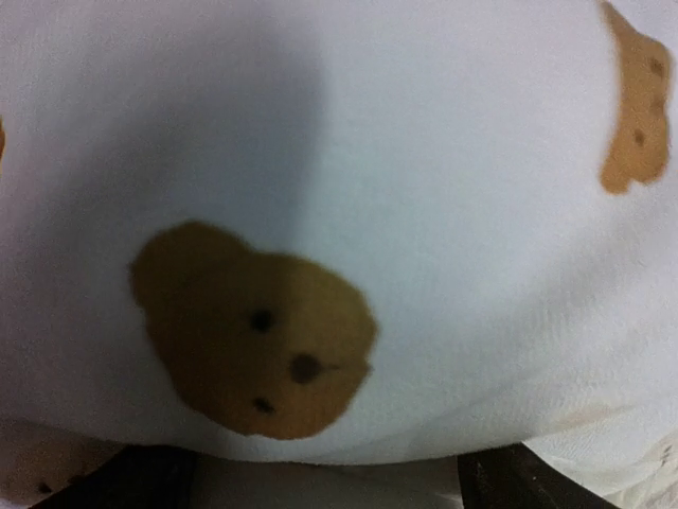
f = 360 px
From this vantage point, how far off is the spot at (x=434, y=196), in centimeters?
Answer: 6.5 cm
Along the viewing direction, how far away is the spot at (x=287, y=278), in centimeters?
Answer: 6.7 cm
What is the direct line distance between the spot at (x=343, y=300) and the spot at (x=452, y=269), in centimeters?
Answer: 2.2 cm
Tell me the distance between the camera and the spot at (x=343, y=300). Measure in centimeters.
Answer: 6.7 cm
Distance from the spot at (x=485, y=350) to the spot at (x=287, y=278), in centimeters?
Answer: 4.4 cm
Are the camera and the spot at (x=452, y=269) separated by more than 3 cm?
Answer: yes
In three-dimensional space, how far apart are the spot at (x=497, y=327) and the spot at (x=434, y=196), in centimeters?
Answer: 3.1 cm
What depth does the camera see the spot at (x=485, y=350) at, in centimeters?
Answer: 7.0 cm
